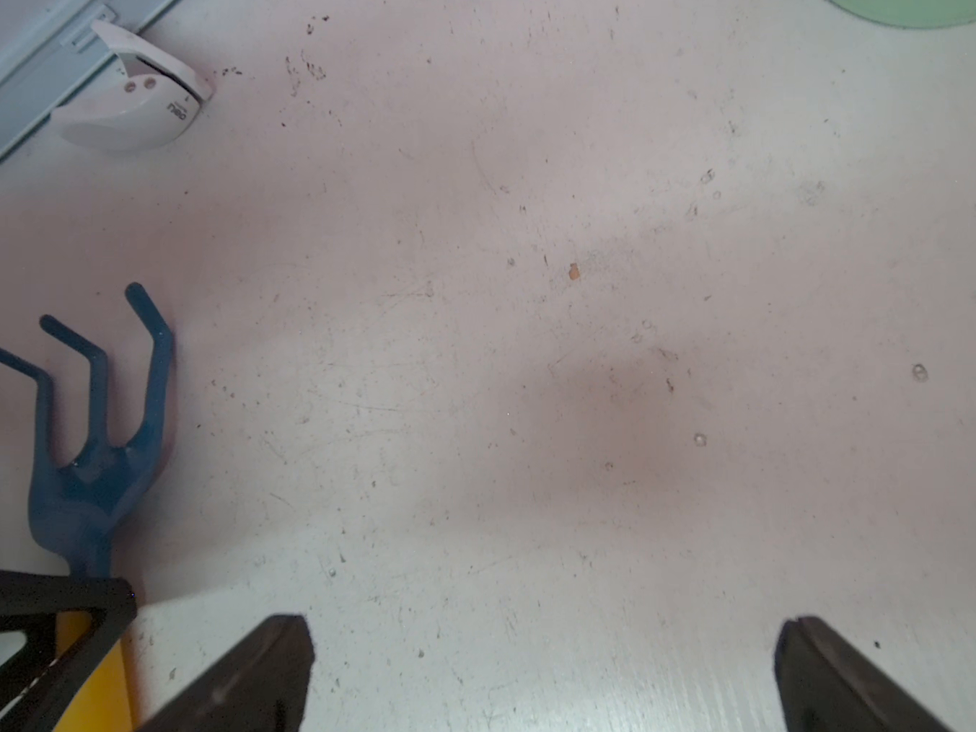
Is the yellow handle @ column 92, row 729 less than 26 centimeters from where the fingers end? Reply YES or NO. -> YES
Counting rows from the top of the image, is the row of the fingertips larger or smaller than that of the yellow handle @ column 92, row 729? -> smaller
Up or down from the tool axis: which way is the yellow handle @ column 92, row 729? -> down
